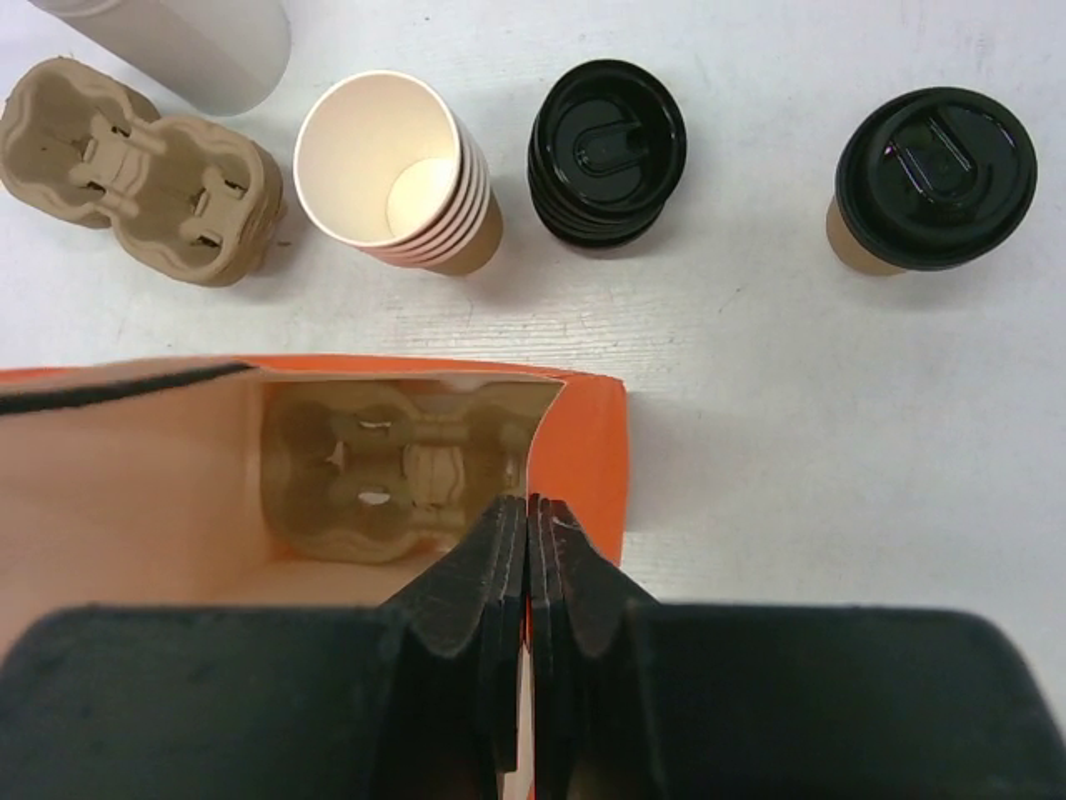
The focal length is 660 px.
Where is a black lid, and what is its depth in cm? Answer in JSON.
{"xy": [938, 167], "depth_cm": 30.9}
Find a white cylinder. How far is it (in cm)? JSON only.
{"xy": [217, 50], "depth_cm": 44.1}
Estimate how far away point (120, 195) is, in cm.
45.2
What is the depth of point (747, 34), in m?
0.428
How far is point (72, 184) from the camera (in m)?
0.487
